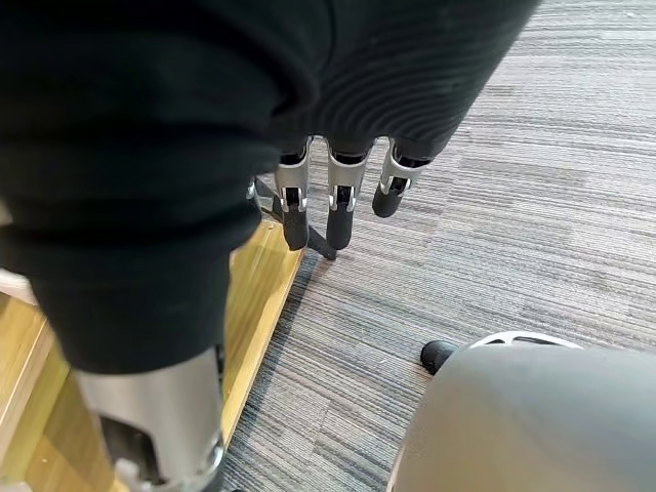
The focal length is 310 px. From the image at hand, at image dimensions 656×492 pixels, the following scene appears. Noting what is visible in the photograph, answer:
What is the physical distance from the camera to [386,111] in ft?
0.225

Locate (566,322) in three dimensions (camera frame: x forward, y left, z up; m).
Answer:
(0.484, -0.387, -0.103)

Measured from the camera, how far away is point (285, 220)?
14.9 centimetres

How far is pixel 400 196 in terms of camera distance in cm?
15.1

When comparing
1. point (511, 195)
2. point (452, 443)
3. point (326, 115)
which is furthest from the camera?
point (511, 195)

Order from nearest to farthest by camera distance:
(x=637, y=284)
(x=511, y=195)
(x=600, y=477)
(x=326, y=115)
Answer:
(x=326, y=115), (x=600, y=477), (x=637, y=284), (x=511, y=195)

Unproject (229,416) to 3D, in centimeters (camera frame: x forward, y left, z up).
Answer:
(57.0, 16.7, -29.5)

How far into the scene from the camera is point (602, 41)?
56.9 centimetres

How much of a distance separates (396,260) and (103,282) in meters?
0.603

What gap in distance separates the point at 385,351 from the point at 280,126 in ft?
1.880

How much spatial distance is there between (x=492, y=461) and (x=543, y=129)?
26.03 inches

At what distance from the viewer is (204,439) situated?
6.8 cm

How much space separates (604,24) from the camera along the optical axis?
576 mm

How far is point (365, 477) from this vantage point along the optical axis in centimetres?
54.0

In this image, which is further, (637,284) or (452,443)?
(637,284)

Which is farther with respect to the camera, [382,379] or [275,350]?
[275,350]

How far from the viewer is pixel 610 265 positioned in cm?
47.9

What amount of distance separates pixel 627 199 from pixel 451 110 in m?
0.629

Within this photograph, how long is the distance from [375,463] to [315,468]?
118 mm

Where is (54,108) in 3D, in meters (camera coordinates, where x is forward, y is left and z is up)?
(0.037, 0.032, 0.018)

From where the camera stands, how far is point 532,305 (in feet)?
1.665

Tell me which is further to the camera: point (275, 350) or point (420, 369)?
point (275, 350)
